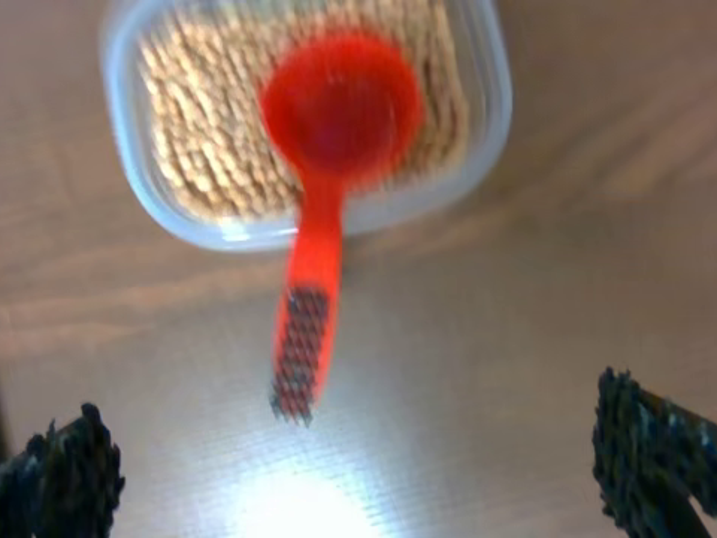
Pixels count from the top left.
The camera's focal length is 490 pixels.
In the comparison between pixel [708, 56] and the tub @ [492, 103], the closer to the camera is the tub @ [492, 103].
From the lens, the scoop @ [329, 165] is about 20.4 cm away.
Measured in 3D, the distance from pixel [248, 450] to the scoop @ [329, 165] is 16.0 cm.
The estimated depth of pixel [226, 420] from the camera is 26.1 cm.
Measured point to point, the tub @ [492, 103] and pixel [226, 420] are 20.5 cm apart.
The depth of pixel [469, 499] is 26.0 cm.
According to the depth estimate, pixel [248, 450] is 26.0 cm from the camera.
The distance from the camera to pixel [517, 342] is 26.3 cm.
